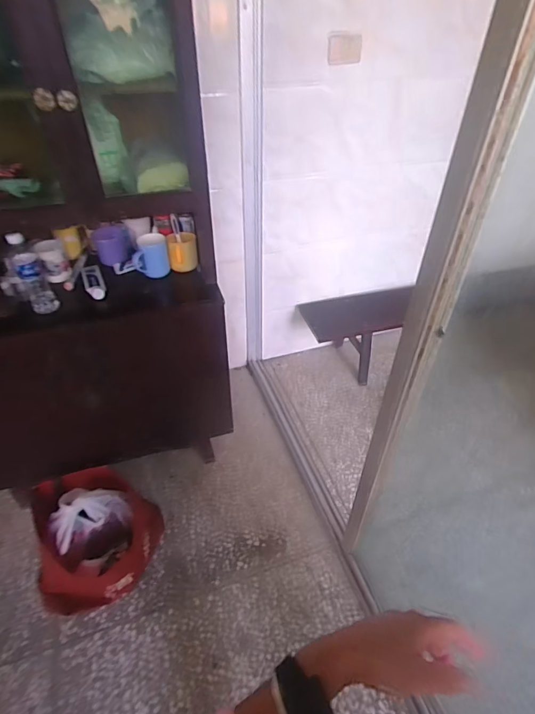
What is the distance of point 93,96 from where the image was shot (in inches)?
47.19

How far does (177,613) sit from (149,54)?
1.509 metres

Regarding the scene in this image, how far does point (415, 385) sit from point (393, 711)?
91.4 cm

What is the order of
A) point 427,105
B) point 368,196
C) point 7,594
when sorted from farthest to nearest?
point 368,196 → point 427,105 → point 7,594

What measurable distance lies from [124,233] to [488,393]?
170.8 centimetres

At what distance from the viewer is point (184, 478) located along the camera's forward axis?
1.601m

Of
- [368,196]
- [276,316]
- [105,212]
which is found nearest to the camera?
[105,212]

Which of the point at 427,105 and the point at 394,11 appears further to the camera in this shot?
the point at 427,105

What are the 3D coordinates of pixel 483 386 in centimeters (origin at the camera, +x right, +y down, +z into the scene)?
(101.4, 13.9, 195.2)

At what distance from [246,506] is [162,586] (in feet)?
1.274

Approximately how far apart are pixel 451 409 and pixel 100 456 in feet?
4.899

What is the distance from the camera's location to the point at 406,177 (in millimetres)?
1747

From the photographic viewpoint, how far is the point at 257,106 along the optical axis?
4.770 feet

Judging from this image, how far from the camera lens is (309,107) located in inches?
59.96

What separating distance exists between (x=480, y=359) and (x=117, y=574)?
1759 mm

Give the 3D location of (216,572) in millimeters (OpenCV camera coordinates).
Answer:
(-165, 698, 1347)

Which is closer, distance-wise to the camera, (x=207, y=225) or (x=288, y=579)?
(x=207, y=225)

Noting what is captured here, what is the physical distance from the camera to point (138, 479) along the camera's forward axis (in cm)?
154.0

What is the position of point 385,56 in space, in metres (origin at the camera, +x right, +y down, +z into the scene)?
(0.419, -1.065, 1.474)

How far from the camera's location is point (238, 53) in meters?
1.333

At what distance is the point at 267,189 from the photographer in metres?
1.655

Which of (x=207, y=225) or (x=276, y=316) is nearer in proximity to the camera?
(x=207, y=225)

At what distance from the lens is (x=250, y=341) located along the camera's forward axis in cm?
207.9
